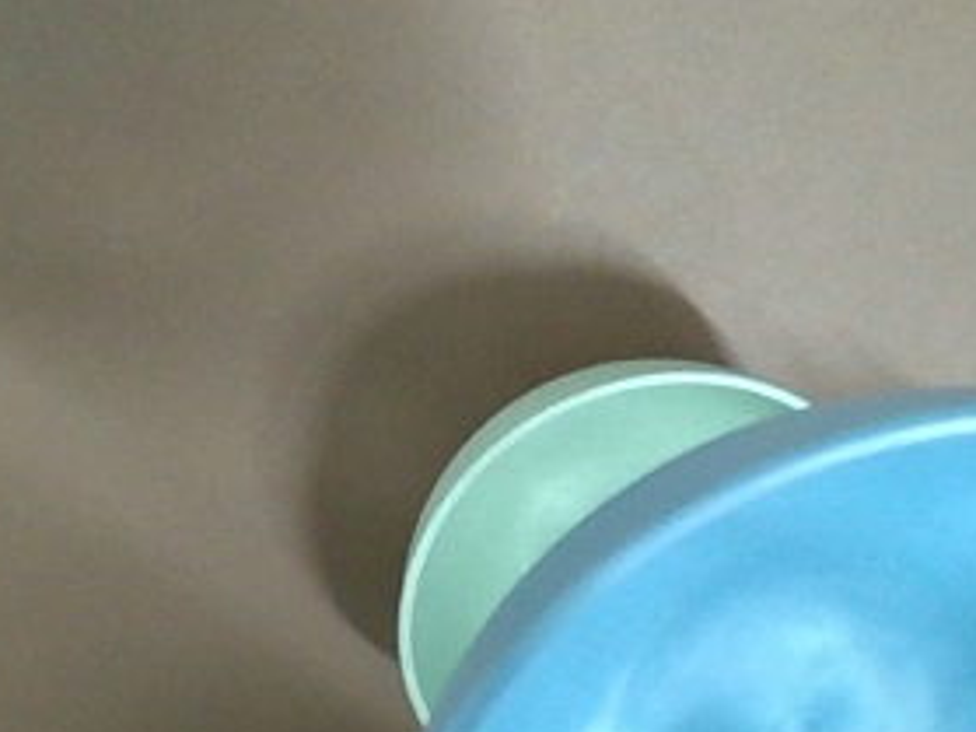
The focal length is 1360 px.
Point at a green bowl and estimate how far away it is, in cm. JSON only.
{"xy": [585, 436], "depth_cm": 32.9}
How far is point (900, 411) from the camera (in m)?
0.131
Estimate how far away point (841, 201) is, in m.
0.365
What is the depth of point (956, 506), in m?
0.174
